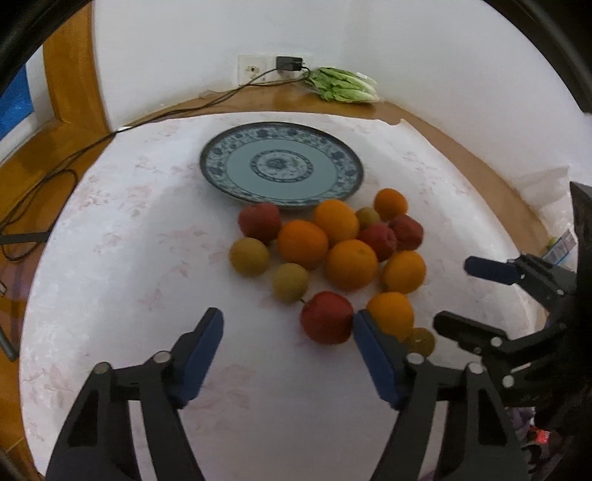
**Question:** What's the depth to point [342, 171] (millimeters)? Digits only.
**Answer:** 237

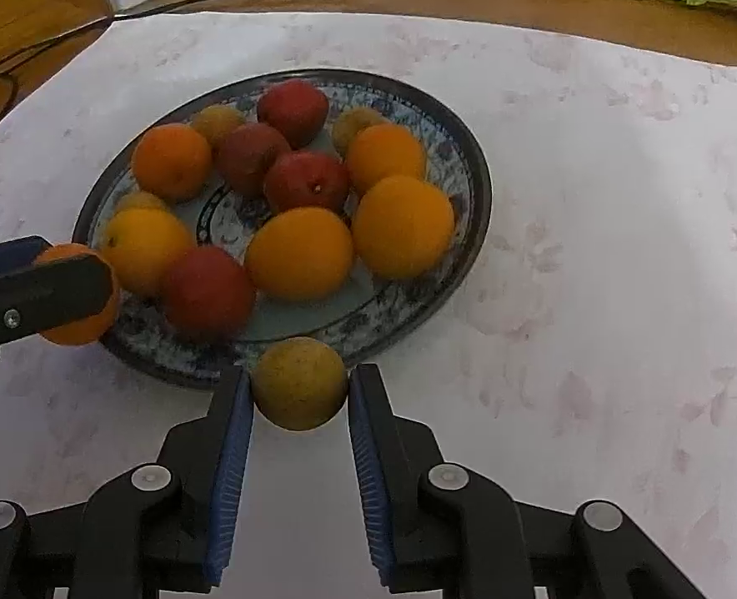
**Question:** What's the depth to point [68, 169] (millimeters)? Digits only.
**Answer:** 255

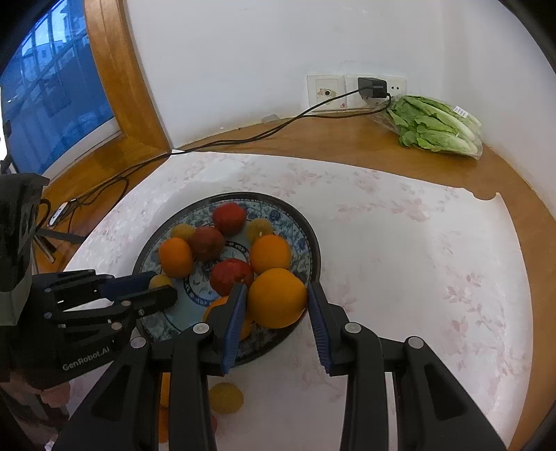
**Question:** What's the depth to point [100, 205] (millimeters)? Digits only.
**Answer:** 341

